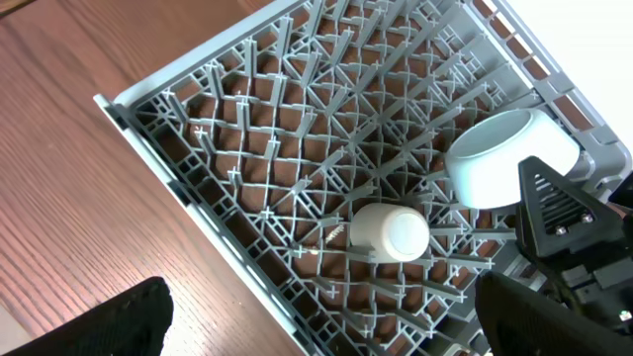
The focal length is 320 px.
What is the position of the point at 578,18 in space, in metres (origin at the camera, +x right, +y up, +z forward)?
(0.410, 0.253, 0.502)

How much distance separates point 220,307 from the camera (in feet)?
1.28

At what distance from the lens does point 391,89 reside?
18.80 inches

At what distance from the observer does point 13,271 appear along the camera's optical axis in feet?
1.17

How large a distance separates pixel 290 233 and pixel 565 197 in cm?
28.8

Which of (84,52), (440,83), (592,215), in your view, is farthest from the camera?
(440,83)

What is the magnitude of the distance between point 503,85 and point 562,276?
35.8 centimetres

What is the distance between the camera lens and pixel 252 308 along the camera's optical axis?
0.40 meters

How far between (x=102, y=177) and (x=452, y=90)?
501 mm

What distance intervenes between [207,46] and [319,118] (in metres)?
0.17

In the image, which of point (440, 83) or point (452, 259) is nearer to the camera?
point (452, 259)

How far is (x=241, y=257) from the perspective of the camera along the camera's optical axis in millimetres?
343

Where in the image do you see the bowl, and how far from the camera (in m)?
(504, 159), 0.279 m

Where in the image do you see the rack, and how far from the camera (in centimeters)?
(248,148), 42.5 centimeters

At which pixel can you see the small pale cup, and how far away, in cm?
(391, 232), 33.8 cm

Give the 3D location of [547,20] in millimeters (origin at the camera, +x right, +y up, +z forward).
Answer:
(378, 261, 524)

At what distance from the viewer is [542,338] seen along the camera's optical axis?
0.215ft

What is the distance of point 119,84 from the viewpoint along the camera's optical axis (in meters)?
0.41

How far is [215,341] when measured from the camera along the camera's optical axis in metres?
0.38

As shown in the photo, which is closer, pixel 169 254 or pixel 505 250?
pixel 169 254
